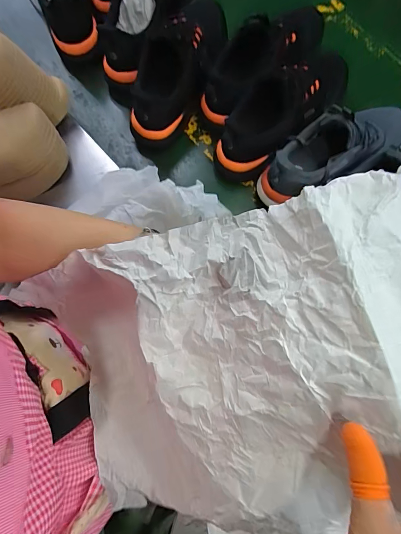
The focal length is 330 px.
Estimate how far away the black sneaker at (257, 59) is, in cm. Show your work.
Edge pixels: (201, 116), (320, 11)
Real span across the view ≈ 29.6 cm
Apparent span = √((320 - 201)² + (116 - 11)²) = 159 px
Depth = focal length × real span / apparent span = 330 × 29.6 / 159 = 61.4 cm
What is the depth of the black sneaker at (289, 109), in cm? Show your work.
Edge pixels: (215, 168), (340, 55)
Real span across the view ≈ 29.9 cm
Apparent span = √((340 - 215)² + (168 - 55)²) = 169 px
Depth = focal length × real span / apparent span = 330 × 29.9 / 169 = 58.4 cm
